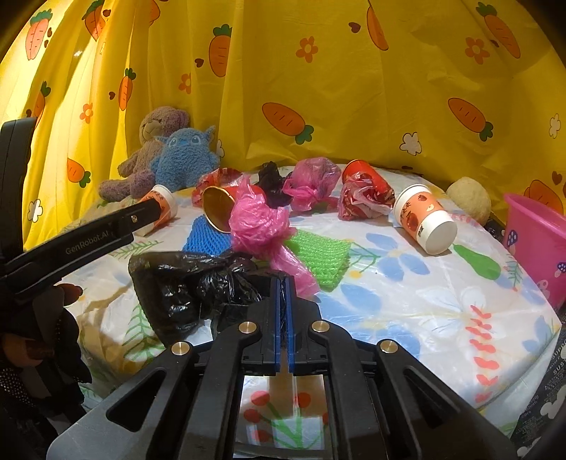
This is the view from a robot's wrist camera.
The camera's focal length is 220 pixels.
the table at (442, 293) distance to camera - 172 millimeters
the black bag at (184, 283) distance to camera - 154 millimeters
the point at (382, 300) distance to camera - 181 millimeters
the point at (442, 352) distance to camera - 117 millimeters
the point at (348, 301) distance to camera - 187 millimeters
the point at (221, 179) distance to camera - 426 millimeters
